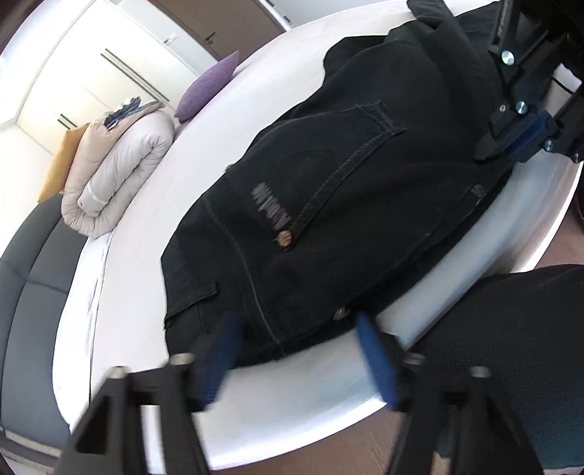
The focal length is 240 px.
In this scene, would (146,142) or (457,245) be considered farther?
(146,142)

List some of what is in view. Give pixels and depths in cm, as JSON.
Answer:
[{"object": "round bed", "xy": [150, 230], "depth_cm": 51.9}, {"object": "rolled duvet", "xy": [119, 168], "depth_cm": 93.1}, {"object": "purple cushion", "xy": [208, 88], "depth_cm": 102.2}]

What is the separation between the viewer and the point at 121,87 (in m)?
1.829

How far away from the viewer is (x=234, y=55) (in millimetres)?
953

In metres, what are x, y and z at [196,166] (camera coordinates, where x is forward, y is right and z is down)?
(0.517, -0.227, -0.171)

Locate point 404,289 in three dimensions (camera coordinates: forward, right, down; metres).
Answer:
(0.118, 0.062, 0.028)

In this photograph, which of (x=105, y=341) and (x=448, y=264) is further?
(x=105, y=341)

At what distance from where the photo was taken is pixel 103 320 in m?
0.515

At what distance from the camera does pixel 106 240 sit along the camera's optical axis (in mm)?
1080

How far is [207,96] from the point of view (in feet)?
3.434

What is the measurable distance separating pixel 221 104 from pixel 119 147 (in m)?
0.620

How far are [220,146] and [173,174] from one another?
25.7 cm

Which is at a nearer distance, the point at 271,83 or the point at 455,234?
the point at 455,234

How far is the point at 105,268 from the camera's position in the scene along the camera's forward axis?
2.634ft

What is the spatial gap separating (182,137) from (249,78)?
1.387ft

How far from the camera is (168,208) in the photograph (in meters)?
0.495

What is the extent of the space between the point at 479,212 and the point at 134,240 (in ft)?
2.483

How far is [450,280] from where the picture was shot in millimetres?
111
